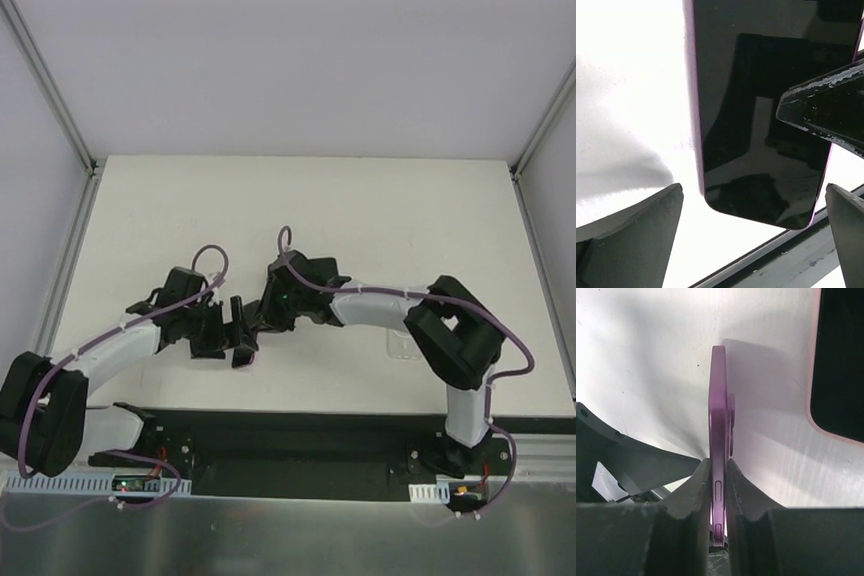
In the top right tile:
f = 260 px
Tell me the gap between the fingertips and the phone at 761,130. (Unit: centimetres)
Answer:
4.0
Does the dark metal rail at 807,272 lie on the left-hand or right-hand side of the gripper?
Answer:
right
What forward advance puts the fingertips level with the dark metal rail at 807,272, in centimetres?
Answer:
1.6
